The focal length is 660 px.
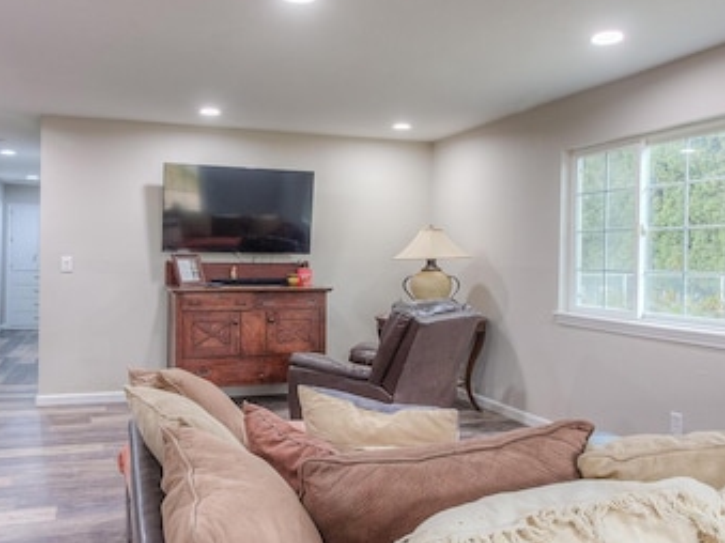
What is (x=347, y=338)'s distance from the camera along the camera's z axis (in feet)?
19.1

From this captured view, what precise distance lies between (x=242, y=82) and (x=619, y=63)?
2.16 metres

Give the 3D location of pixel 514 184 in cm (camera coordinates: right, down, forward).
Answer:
(111, -64, 500)

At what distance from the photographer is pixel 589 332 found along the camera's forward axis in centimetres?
431

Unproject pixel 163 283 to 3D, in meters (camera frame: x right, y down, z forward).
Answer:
(-1.63, 0.10, 5.24)

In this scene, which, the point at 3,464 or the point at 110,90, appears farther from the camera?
the point at 110,90

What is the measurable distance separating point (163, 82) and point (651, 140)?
116 inches

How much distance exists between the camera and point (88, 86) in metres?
4.10

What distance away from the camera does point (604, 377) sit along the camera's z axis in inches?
164

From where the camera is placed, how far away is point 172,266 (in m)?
5.13

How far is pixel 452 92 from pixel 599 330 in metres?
1.77

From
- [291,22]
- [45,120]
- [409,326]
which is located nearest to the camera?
[291,22]

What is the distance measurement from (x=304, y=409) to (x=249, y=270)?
12.7 feet

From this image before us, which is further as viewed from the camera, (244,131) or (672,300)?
(244,131)

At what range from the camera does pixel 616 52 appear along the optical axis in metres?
3.57

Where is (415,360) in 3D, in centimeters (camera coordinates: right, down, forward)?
(29, 50, 369)

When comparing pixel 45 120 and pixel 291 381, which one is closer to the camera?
pixel 291 381

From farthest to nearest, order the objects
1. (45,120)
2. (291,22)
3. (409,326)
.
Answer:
(45,120) → (409,326) → (291,22)

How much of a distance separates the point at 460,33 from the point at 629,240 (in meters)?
1.77

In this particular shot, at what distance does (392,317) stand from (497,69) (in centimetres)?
153

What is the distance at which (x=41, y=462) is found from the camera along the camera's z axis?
3532 millimetres

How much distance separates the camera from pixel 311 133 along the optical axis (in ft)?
18.6

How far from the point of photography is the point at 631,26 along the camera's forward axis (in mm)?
3187
